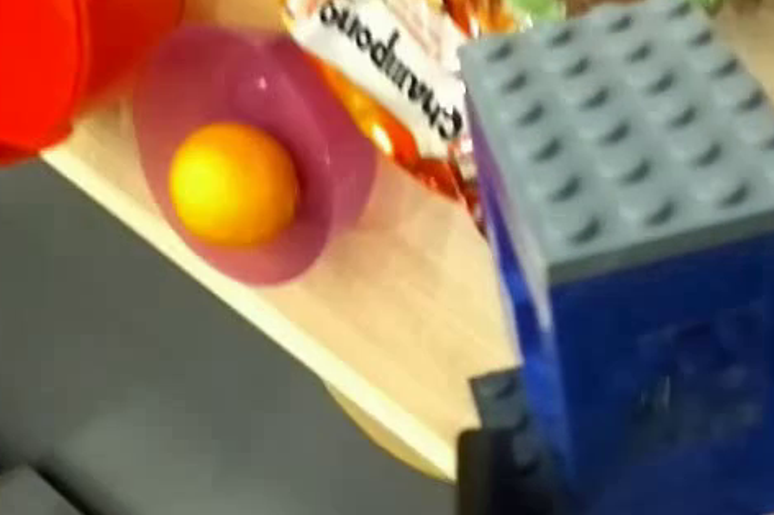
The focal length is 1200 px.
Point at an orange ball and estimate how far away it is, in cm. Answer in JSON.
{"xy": [230, 171], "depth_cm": 52.8}
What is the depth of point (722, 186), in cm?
12.2
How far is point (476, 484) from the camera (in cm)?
14.7
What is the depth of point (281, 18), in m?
0.491
